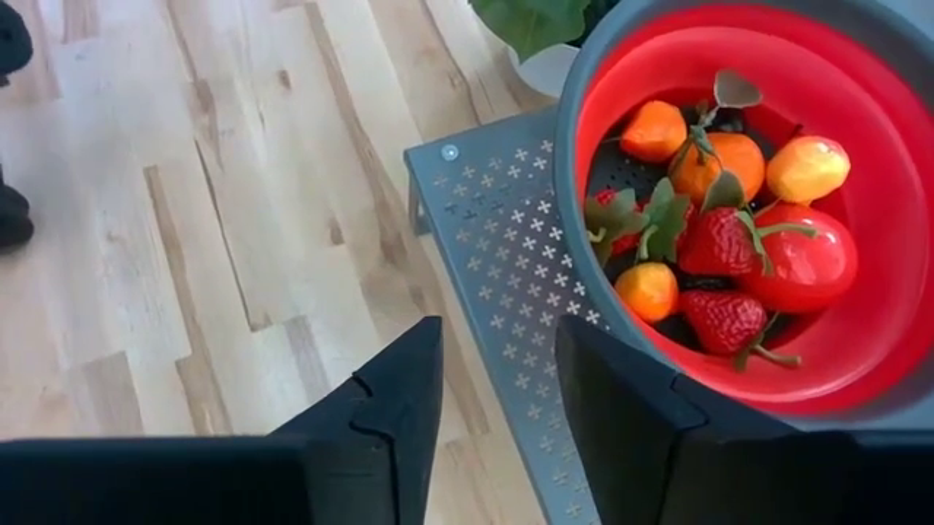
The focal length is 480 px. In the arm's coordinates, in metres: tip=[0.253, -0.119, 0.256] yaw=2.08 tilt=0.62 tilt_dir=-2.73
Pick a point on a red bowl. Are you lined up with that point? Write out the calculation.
Red bowl: at (876, 219)
Going straight down, the gripper lands at: (455, 372)
Offset right in the picture ≈ 0.198 m
Offset up in the picture ≈ 0.069 m
Picture right, in the arm's axes = (cos(yaw), sin(yaw)) = (cos(2.08), sin(2.08)) = (-0.487, 0.873)
Picture up, in the arm's axes = (-sin(yaw), cos(yaw)) = (-0.873, -0.487)
Move = offset right × picture right + offset up × picture up = 0.198 × (-0.487, 0.873) + 0.069 × (-0.873, -0.487) = (-0.157, 0.139) m
New position = tip + move = (0.253, -0.119) + (-0.157, 0.139) = (0.096, 0.020) m
Distance to move = √((-0.157)² + 0.139²) = 0.210 m
Lined up (within 0.02 m)? 0.210 ≥ 0.02, so no
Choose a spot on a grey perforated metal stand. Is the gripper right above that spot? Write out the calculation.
Grey perforated metal stand: at (510, 219)
Going straight down, the gripper lands at: (455, 372)
Offset right in the picture ≈ 0.022 m
Offset up in the picture ≈ 0.076 m
Picture right, in the arm's axes = (cos(yaw), sin(yaw)) = (cos(2.08), sin(2.08)) = (-0.487, 0.873)
Picture up, in the arm's axes = (-sin(yaw), cos(yaw)) = (-0.873, -0.487)
Move = offset right × picture right + offset up × picture up = 0.022 × (-0.487, 0.873) + 0.076 × (-0.873, -0.487) = (-0.077, -0.018) m
New position = tip + move = (0.253, -0.119) + (-0.077, -0.018) = (0.176, -0.137) m
Distance to move = √((-0.077)² + (-0.018)²) = 0.079 m
Lined up (within 0.02 m)? 0.079 ≥ 0.02, so no
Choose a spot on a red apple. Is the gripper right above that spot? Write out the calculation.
Red apple: at (801, 263)
Going straight down, the gripper lands at: (455, 372)
Offset right in the picture ≈ 0.152 m
Offset up in the picture ≈ 0.045 m
Picture right, in the arm's axes = (cos(yaw), sin(yaw)) = (cos(2.08), sin(2.08)) = (-0.487, 0.873)
Picture up, in the arm's axes = (-sin(yaw), cos(yaw)) = (-0.873, -0.487)
Move = offset right × picture right + offset up × picture up = 0.152 × (-0.487, 0.873) + 0.045 × (-0.873, -0.487) = (-0.113, 0.111) m
New position = tip + move = (0.253, -0.119) + (-0.113, 0.111) = (0.140, -0.008) m
Distance to move = √((-0.113)² + 0.111²) = 0.158 m
Lined up (within 0.02 m)? 0.158 ≥ 0.02, so no
